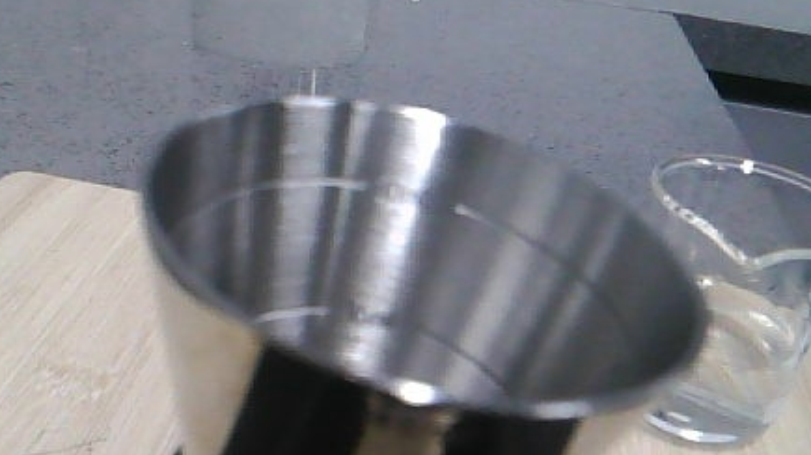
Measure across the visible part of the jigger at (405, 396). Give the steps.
True span ≈ 3.9 cm
Edge pixels: (184, 424), (691, 361)
Apparent span = √((691 - 184)² + (424 - 361)²) = 511 px
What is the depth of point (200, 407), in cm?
6.8
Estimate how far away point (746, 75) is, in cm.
70.0
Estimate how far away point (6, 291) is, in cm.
25.1
